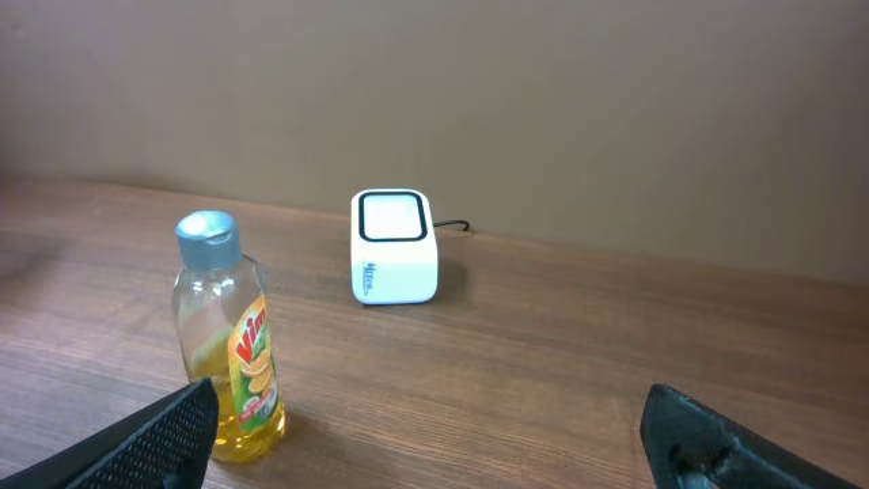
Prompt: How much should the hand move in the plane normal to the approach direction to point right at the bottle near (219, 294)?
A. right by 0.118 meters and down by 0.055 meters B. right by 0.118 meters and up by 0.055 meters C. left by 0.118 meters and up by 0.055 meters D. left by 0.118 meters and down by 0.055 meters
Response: D.

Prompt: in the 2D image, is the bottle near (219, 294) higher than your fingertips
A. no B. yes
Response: B.

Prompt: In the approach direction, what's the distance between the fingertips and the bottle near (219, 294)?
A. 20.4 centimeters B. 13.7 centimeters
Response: B.

